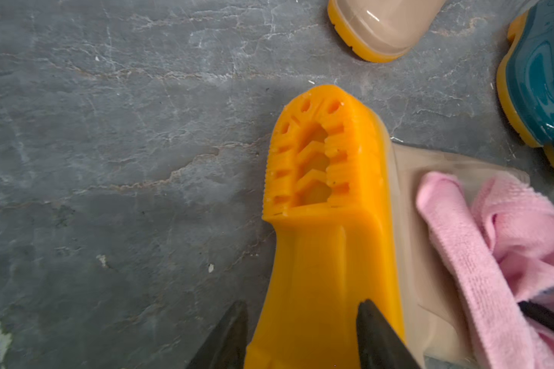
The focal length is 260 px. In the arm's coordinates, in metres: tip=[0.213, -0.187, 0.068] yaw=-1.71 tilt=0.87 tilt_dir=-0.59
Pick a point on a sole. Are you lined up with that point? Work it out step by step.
Sole: pixel (330, 245)
Going straight down, the gripper lands at: (254, 285)
Offset right in the image ≈ 0.015 m
Offset up in the image ≈ 0.021 m
Image right, in the arm's axes = (cos(yaw), sin(yaw)) = (cos(-1.71), sin(-1.71)) = (-0.139, -0.990)
Image up, in the arm's axes = (-sin(yaw), cos(yaw)) = (0.990, -0.139)
Move = offset right · image right + offset up · image up = 0.015 · (-0.139, -0.990) + 0.021 · (0.990, -0.139) = (0.019, -0.018) m
New position = tip + move = (0.213, -0.187) + (0.019, -0.018) = (0.232, -0.205) m
Distance to move = √(0.019² + (-0.018)²) = 0.026 m
Lined up (within 0.02 m)? 0.026 ≥ 0.02, so no
